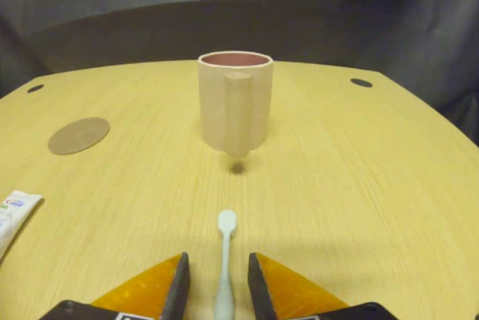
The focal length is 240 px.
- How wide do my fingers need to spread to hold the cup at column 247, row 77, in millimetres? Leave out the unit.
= 71
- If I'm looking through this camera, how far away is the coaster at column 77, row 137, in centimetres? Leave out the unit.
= 29.0
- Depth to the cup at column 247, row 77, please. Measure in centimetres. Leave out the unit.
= 18.0
